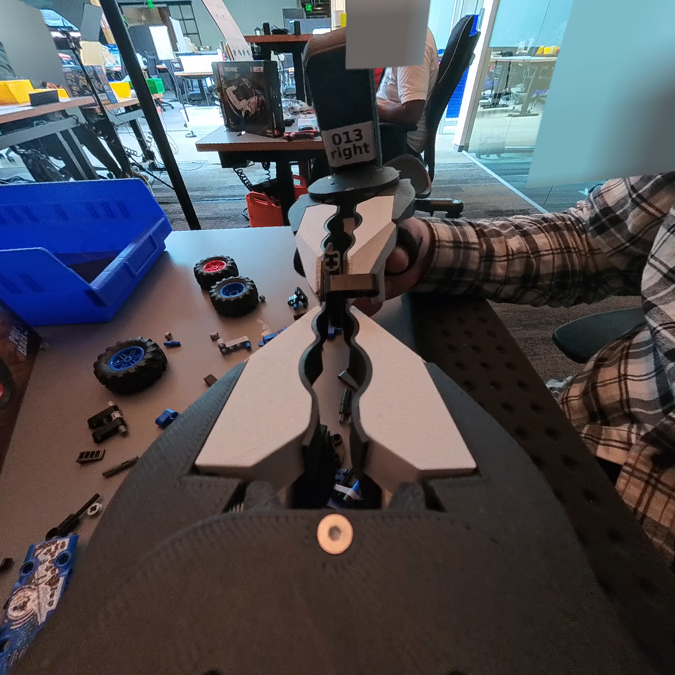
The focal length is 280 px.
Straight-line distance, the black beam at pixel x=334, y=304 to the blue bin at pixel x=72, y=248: 552 mm.
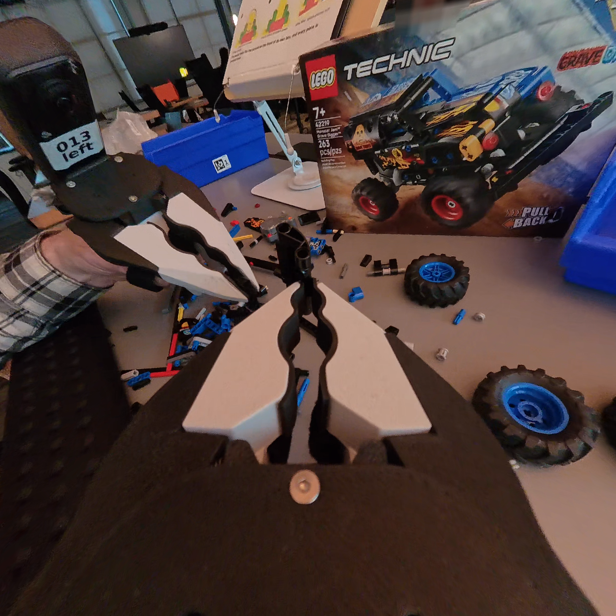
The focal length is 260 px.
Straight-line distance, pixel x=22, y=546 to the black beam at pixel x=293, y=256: 246 mm.
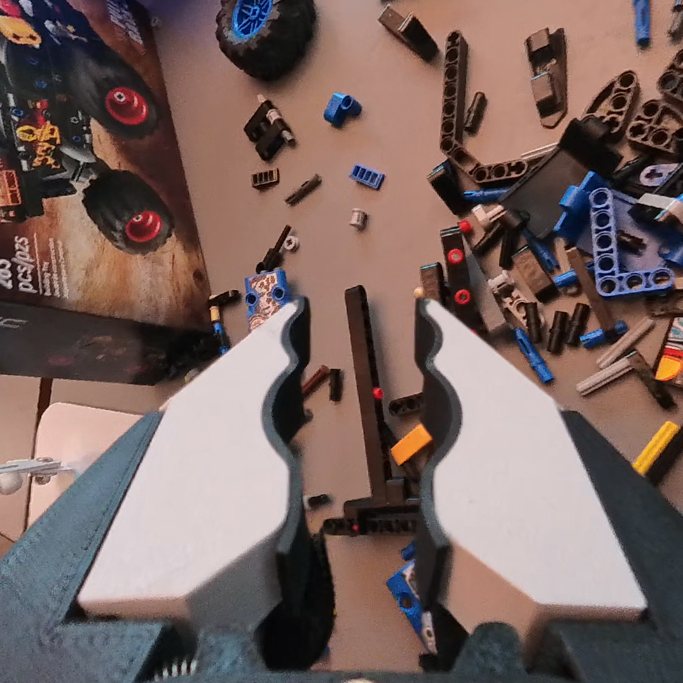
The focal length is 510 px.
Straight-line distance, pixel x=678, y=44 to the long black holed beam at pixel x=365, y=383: 173 mm.
